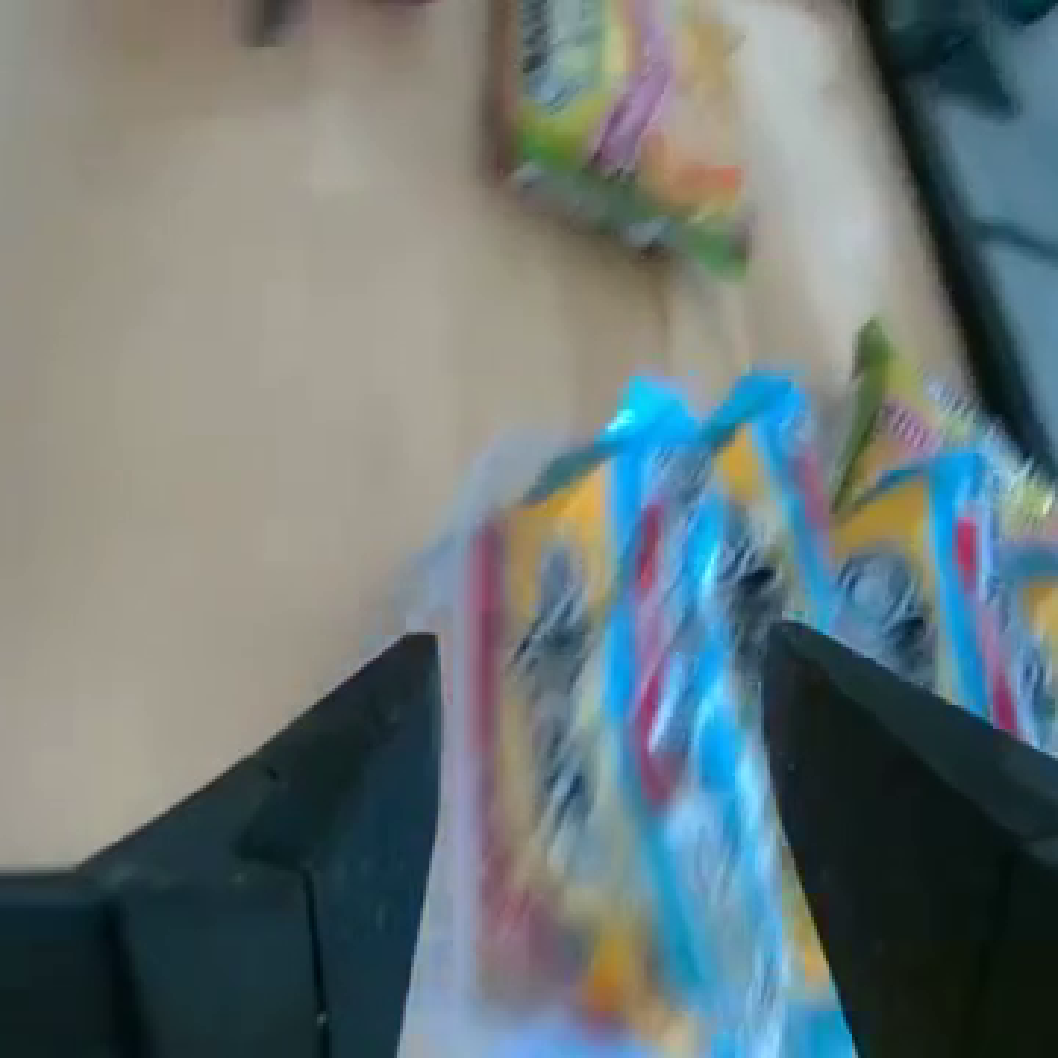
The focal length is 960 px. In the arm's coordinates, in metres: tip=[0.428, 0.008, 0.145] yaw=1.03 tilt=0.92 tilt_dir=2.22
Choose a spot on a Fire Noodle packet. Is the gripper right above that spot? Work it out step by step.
Fire Noodle packet: at (612, 121)
Where the gripper would land: (269, 854)
Error right in the picture: about 0.087 m
Error up in the picture: about 0.255 m
Picture right, in the arm's axes = (cos(yaw), sin(yaw)) = (cos(1.03), sin(1.03)) = (0.515, 0.857)
Picture up, in the arm's axes = (-sin(yaw), cos(yaw)) = (-0.857, 0.515)
Move = error right * picture right + error up * picture up = 0.087 * (0.515, 0.857) + 0.255 * (-0.857, 0.515) = (-0.174, 0.206) m
New position = tip + move = (0.428, 0.008) + (-0.174, 0.206) = (0.254, 0.214) m
Length of the move = sqrt((-0.174)^2 + 0.206^2) = 0.270 m
Lined up (within 0.02 m)? 0.270 >= 0.02, so no
